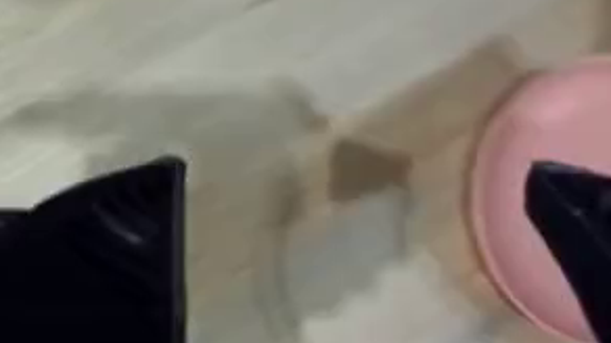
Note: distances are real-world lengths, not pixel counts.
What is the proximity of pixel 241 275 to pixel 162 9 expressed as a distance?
170 millimetres

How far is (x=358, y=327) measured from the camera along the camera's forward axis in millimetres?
477

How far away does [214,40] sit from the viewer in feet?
1.523

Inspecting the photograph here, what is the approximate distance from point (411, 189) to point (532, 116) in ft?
0.296

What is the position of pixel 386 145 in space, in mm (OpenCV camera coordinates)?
(49, -17, 485)

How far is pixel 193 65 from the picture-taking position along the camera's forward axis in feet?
1.512

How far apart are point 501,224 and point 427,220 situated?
4.6 centimetres

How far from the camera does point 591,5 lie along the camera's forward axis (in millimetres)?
517

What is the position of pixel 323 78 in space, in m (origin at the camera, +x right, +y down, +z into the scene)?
(0.010, -0.058, 0.478)

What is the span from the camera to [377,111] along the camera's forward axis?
48.4cm

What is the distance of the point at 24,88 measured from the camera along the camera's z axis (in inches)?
17.25

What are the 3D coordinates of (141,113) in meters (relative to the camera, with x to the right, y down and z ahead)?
(-0.100, -0.035, 0.453)

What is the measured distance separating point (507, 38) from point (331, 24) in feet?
0.370

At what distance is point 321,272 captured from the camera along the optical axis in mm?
473

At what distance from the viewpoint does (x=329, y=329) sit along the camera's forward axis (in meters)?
0.473

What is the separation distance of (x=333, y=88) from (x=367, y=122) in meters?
0.029

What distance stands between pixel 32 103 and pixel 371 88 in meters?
0.209

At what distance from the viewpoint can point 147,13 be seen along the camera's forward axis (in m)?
0.456
